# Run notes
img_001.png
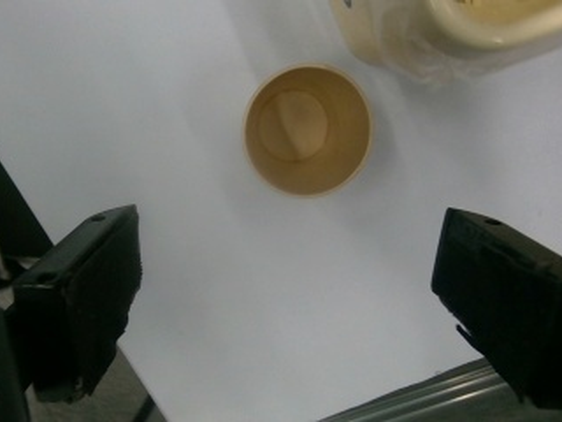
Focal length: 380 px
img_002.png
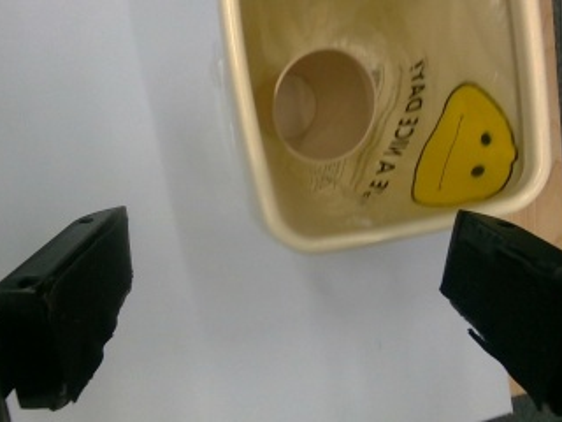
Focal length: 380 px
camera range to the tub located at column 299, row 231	0.200 m
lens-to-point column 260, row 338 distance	0.359 m
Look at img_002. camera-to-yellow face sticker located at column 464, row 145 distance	0.263 m
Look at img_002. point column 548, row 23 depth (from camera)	0.388 m
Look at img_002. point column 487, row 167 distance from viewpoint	0.244 m
